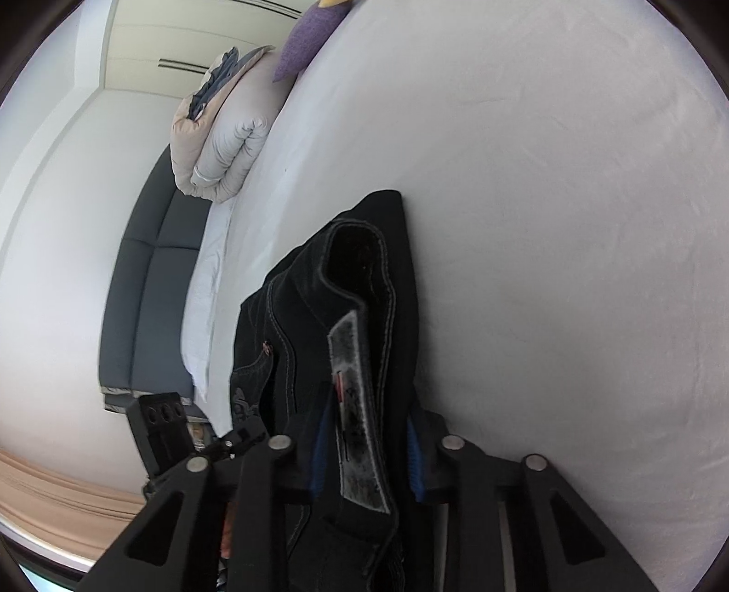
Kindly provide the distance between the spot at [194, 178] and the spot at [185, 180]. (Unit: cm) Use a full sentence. The 3D distance between the spot at [194, 178] and the spot at [185, 180] comes to 10.8 centimeters.
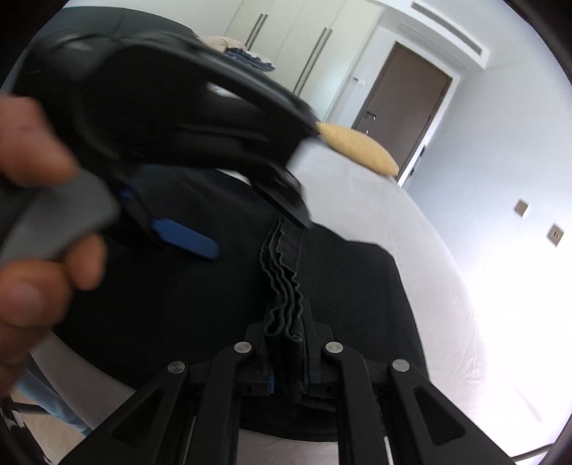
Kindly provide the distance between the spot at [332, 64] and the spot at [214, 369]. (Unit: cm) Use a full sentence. The 3D distance between the spot at [332, 64] and the spot at [214, 369] comes to 346.6 centimeters.
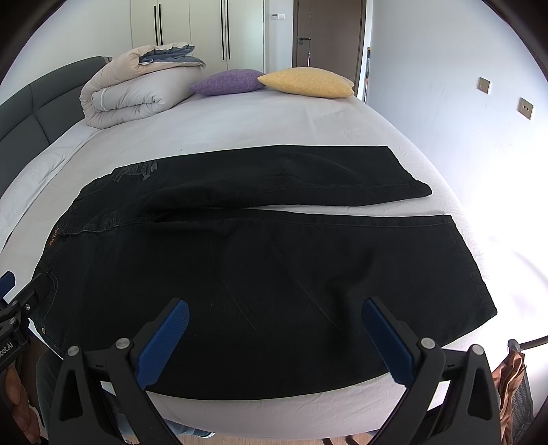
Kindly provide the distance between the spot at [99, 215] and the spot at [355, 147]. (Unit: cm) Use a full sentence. The 3D distance between the spot at [99, 215] and the spot at [355, 147] comes to 53.4 centimeters.
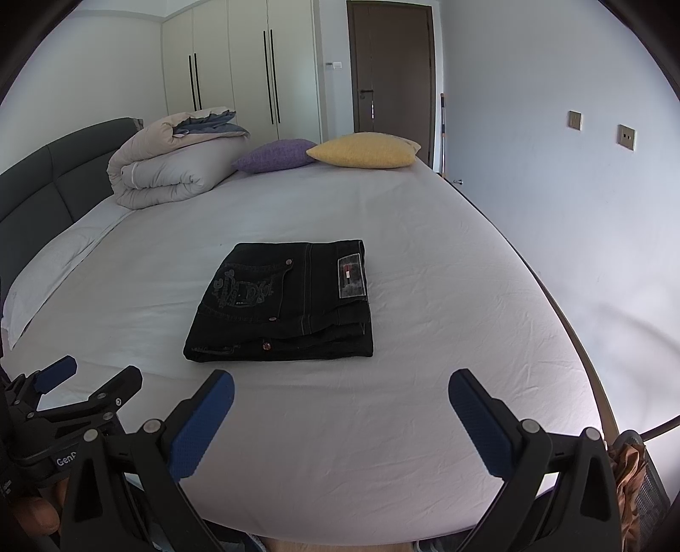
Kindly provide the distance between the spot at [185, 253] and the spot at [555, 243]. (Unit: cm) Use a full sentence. The 3D distance between the spot at [185, 253] and the spot at [555, 243] comes to 189.7 centimeters.
